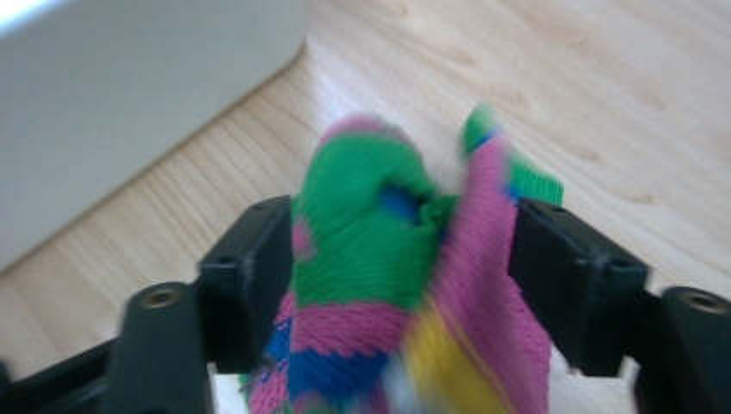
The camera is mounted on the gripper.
Estimate the real-world distance between the spot at pixel [557, 319] and the spot at pixel [426, 87]. In inches, please. Answer in JSON.
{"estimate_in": 6.0}
Depth reading at the spot at pixel [407, 142] (inches)? Answer in JSON.
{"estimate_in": 7.2}
How far do you reckon the spot at pixel [240, 288] is from the spot at pixel [362, 244] (inches)? Answer in JSON.
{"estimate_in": 3.0}
Is it the case that the spot at pixel [240, 288] is closer to the camera than the spot at pixel [321, 168]? Answer in JSON.
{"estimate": true}
